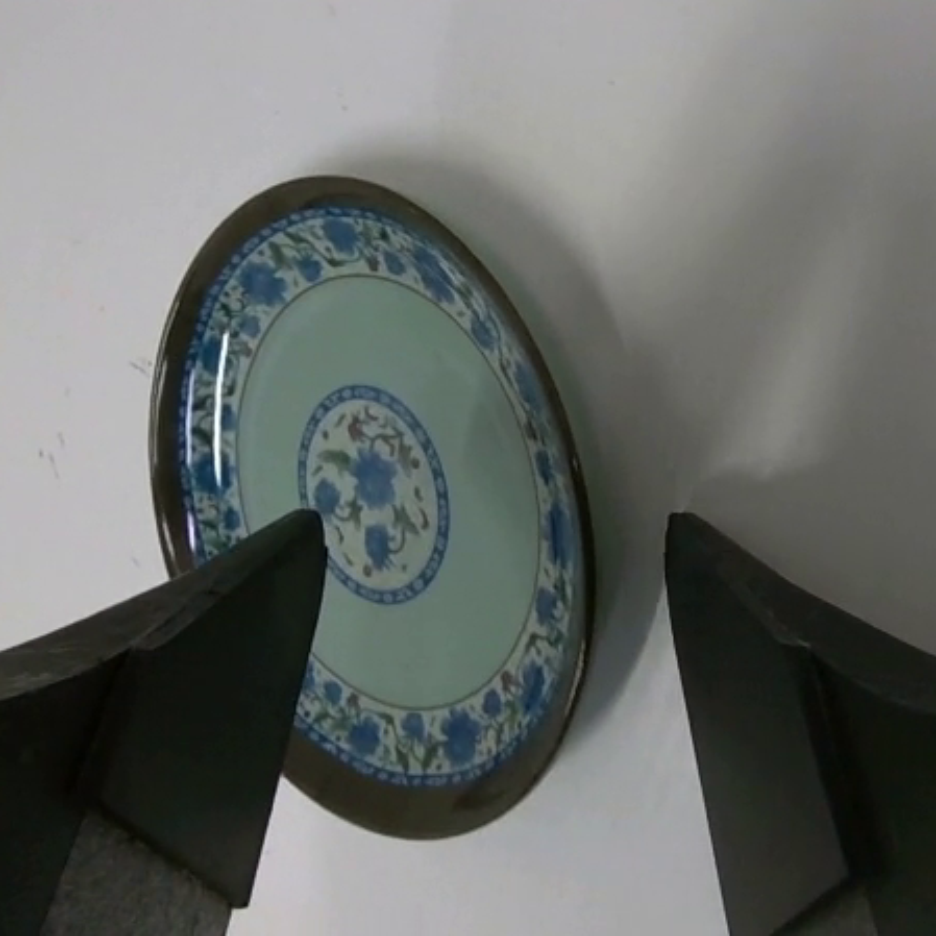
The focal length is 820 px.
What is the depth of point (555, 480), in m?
0.157
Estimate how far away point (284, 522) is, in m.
0.137
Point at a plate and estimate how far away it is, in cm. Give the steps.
Position in the image: (351, 374)
Opposite edges: (221, 228), (536, 778)
Size in the image = √((536 − 221)² + (778 − 228)²) = 634 px
Physical size ≈ 14.4 cm
Distance = focal length × physical size ÷ size in the image = 820 × 14.4 ÷ 634 = 18.6 cm
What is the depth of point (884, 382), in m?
0.125
